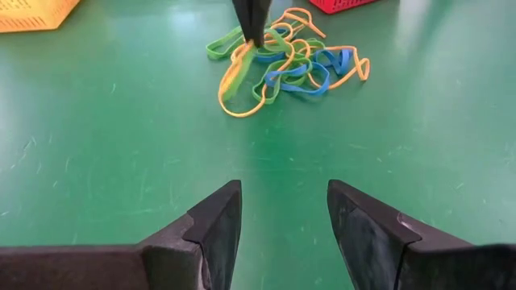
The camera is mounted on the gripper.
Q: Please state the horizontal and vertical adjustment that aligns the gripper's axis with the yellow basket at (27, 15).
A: Left by 11.8in; up by 3.9in.
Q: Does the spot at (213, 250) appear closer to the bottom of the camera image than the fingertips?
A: Yes.
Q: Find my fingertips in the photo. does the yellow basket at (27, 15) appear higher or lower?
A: Higher.
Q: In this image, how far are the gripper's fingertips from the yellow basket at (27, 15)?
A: 16.1in.
